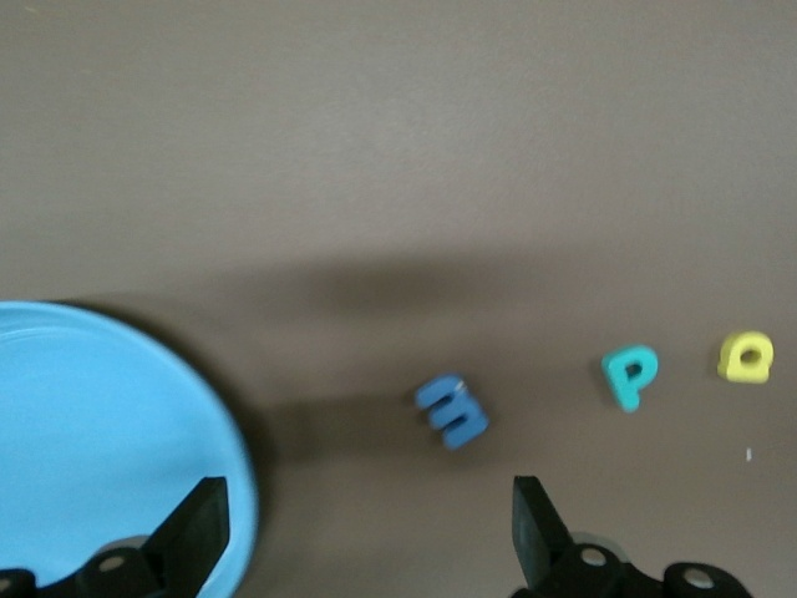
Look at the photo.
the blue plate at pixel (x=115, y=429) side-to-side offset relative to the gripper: 135 mm to the left
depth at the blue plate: 242 mm
